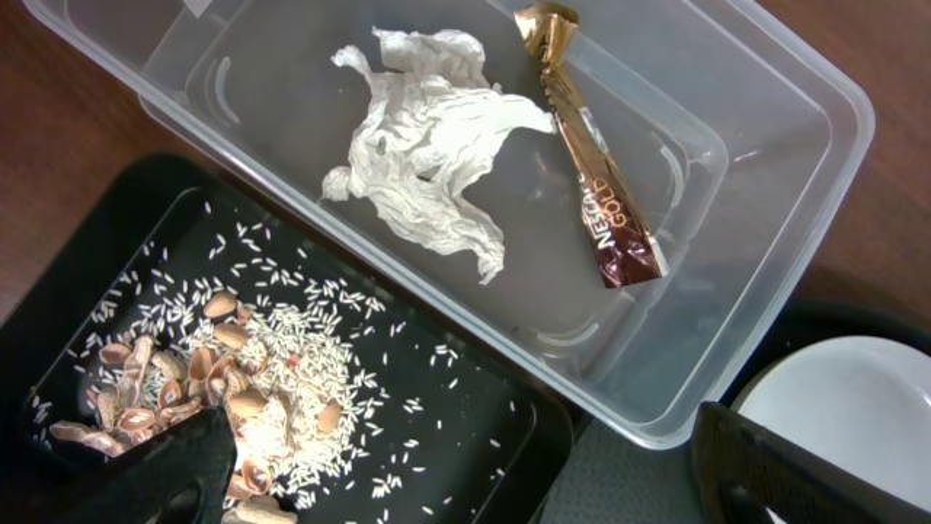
From the wrist camera's point of view, how high or low is the white tissue relative to the gripper's aim? No need to be exact.

Up by 3 cm

how much further does the gripper need to advance to be level with the white tissue
No need to be exact.

18 cm

Range to the gold-brown wrapper? No need to be exact.

27 cm

which way to nudge the arm for the shallow black tray at pixel (150, 213), left or right

Left

Could you tell me how far to the left or right the gold-brown wrapper is from the fingers? No need to be exact.

Right by 9 cm

How far does the hand need to go straight ahead to be even with the shallow black tray at pixel (150, 213)? No need to be exact.

18 cm

Relative to my gripper, is the white tissue on the left or the right?

Left

